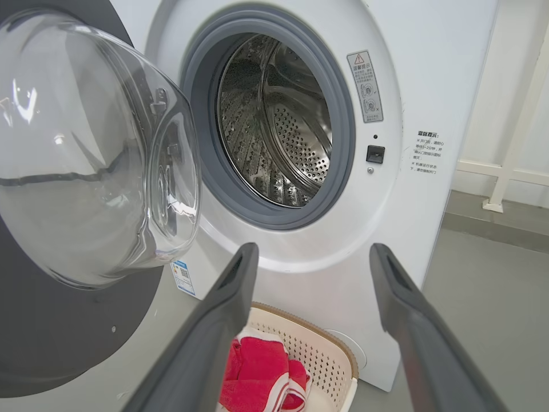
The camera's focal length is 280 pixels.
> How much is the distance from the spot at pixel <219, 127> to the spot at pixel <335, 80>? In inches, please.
11.9 inches.
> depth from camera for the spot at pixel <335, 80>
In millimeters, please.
341 millimeters.
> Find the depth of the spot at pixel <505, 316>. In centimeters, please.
63.4 centimeters.
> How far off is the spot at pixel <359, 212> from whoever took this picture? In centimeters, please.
39.5 centimeters.
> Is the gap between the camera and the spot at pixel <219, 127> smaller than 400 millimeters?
No.
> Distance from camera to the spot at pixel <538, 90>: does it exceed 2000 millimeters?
No.
